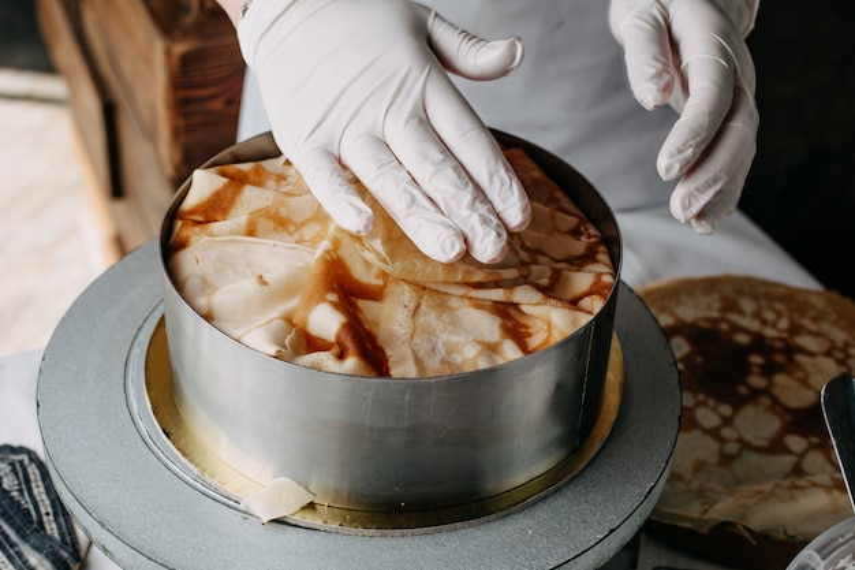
I want to know how far the spot at [310, 462] is from the gold cake board at [350, 516].
A) 34 mm
B) 22 mm
A
Estimate the distance from the camera to the gold cake board.
A) 417 mm
B) 693 mm
B
how much behind the spot at [138, 431] is the spot at [570, 0]
A) 410 mm
B) 278 mm
B
Tell me the distance from the viewpoint to the spot at [310, 462].
A) 1500 mm
B) 683 mm
C) 3293 mm
D) 311 mm
B
If I'm looking through this camera, how far away is the spot at [398, 168]?
A) 1396 mm
B) 742 mm
C) 394 mm
D) 210 mm
B
